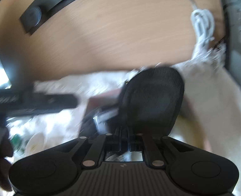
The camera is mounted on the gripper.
depth reading for the spot at x=81, y=71 = 334mm
the spot at x=204, y=82 camera distance = 223mm
depth at the spot at x=208, y=130 = 166mm
camera depth of the spot at x=65, y=35 = 261mm
